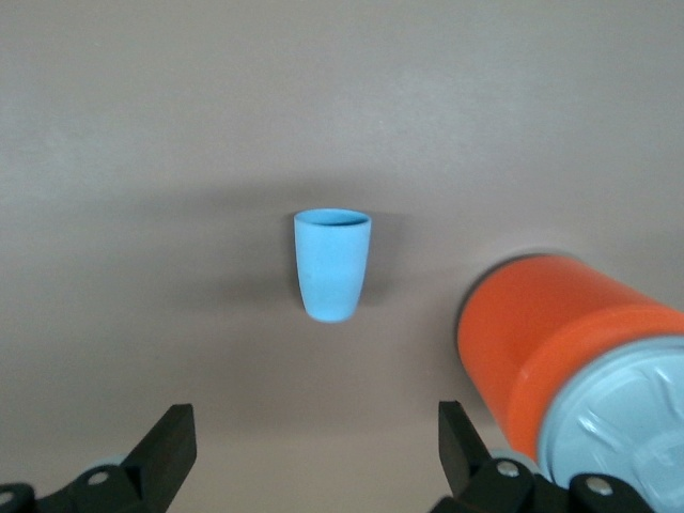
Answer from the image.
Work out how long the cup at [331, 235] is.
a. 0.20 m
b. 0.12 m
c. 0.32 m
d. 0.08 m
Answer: b.
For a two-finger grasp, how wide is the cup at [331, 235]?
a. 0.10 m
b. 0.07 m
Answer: b.
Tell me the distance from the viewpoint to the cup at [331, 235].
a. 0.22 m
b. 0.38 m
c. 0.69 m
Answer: b.
